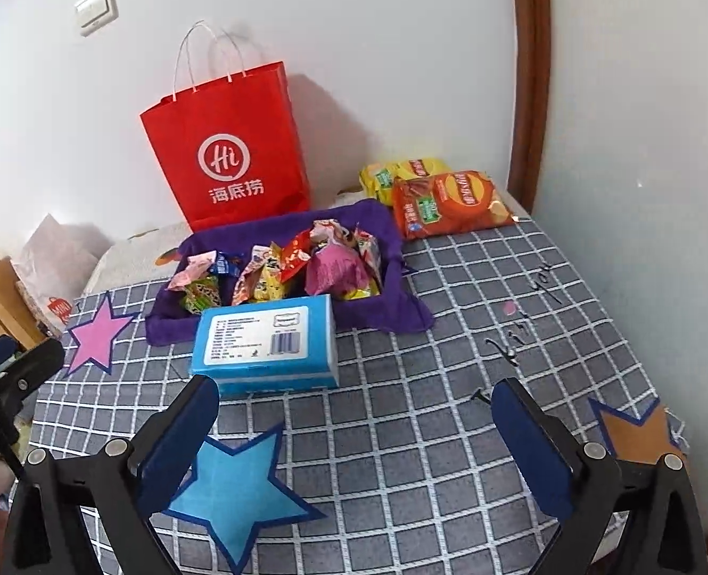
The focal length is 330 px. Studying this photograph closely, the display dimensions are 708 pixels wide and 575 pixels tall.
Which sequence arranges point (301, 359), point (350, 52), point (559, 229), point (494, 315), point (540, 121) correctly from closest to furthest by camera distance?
point (301, 359), point (494, 315), point (350, 52), point (540, 121), point (559, 229)

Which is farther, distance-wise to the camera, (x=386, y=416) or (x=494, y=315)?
(x=494, y=315)

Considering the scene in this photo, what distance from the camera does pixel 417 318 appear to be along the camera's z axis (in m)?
0.382

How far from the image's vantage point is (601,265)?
482 millimetres

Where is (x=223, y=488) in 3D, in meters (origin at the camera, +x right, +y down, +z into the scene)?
(-0.129, 0.199, 0.261)

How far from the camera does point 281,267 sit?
399 millimetres

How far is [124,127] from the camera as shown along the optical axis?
46.4 cm

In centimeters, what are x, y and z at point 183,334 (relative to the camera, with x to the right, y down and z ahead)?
(-22.9, 6.4, 39.5)

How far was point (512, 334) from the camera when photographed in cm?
35.1

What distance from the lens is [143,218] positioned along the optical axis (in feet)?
1.998

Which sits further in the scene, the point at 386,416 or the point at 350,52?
the point at 350,52

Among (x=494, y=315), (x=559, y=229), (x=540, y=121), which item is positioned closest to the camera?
(x=494, y=315)

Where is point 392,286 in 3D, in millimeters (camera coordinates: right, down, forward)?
(46, -1, 393)

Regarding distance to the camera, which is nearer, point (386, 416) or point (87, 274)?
point (386, 416)

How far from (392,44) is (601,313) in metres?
0.546

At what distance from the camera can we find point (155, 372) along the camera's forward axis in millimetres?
370

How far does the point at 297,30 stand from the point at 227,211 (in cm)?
34.1

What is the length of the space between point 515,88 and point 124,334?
86.0cm

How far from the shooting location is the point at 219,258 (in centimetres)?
46.9

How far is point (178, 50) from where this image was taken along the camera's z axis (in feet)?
1.297

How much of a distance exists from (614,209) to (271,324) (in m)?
0.564

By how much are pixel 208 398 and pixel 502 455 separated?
0.272m

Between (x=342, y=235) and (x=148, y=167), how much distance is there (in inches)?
17.35
